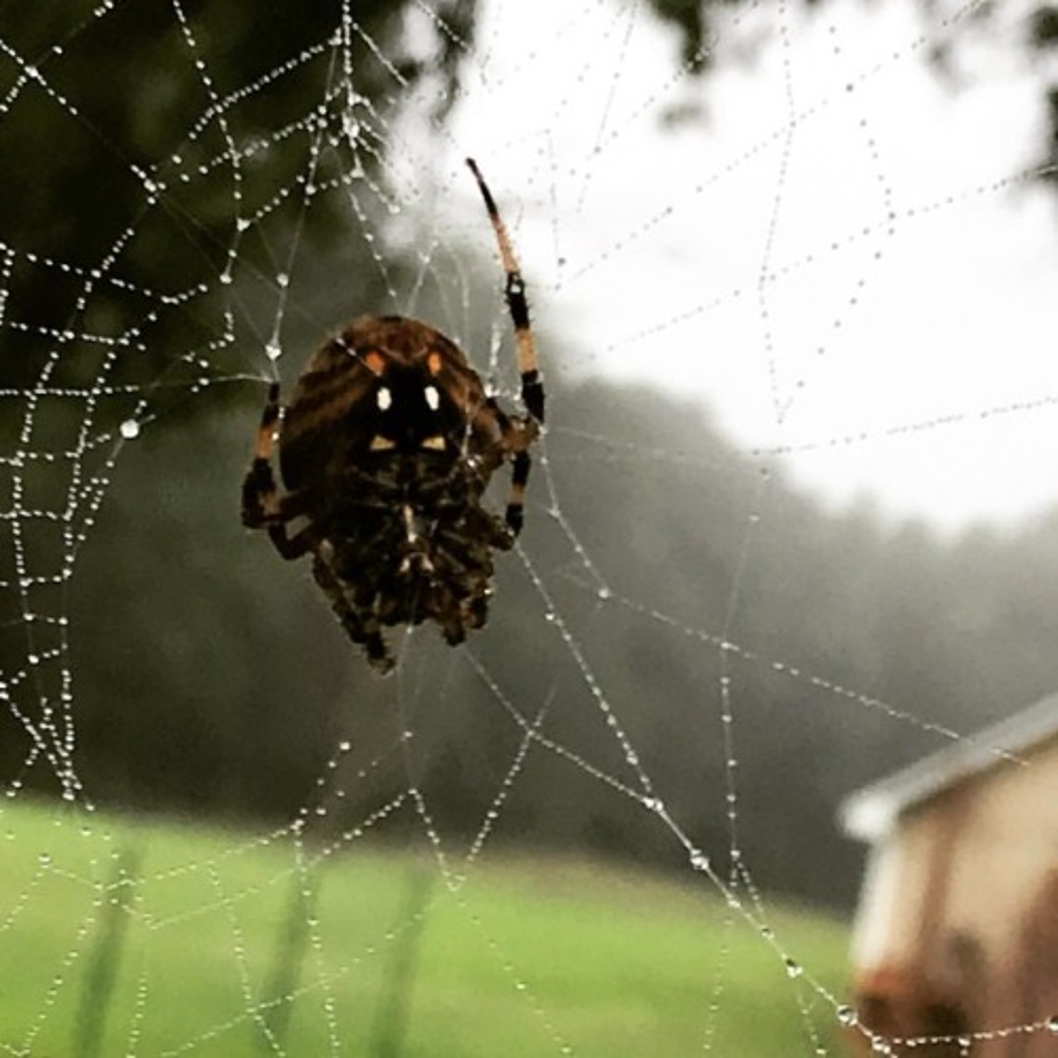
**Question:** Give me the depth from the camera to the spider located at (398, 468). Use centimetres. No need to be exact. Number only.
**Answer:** 15

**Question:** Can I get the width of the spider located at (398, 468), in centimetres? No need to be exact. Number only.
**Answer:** 2

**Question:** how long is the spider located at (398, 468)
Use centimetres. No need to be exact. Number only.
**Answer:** 3

